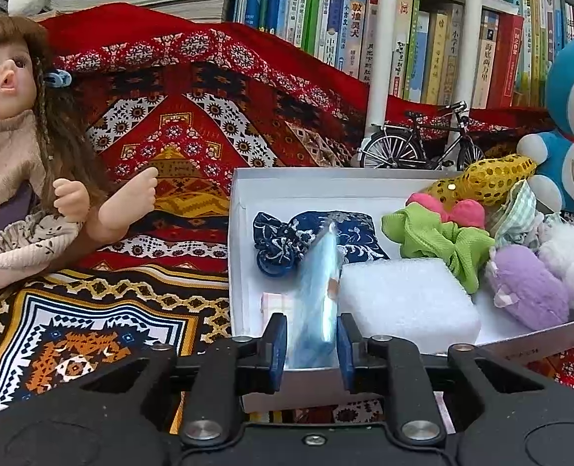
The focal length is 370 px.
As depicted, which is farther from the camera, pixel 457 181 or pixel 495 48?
pixel 495 48

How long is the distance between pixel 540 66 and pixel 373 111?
30.8 cm

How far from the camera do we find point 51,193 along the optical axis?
21.0cm

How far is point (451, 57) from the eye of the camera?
39.3 cm

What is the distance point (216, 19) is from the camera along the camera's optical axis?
0.304 m

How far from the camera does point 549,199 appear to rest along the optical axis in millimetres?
338

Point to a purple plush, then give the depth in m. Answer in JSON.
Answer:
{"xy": [528, 287], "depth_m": 0.193}

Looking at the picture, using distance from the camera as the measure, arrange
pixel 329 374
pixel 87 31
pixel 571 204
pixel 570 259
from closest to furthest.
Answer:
pixel 329 374, pixel 570 259, pixel 87 31, pixel 571 204

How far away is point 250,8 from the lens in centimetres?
32.5

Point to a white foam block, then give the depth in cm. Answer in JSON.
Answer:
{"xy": [409, 299], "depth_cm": 16.5}

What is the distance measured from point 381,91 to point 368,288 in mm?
264

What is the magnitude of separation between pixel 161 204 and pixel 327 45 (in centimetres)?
24.2

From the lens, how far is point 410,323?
6.03 inches

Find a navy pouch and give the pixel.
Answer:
(316, 229)

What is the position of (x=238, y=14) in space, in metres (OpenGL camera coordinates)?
(-0.052, 0.221, -0.328)

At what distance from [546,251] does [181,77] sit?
1.124 ft

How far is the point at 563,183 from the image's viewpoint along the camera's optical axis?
345mm

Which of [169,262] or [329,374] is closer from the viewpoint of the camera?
[329,374]

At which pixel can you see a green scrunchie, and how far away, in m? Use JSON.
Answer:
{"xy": [441, 237], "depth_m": 0.213}

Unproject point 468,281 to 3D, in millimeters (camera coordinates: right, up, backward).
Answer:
(119, -32, -223)

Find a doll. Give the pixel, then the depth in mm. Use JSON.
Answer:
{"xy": [3, 143], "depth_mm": 202}

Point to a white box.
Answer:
[242, 237]

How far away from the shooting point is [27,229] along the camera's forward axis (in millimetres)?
205
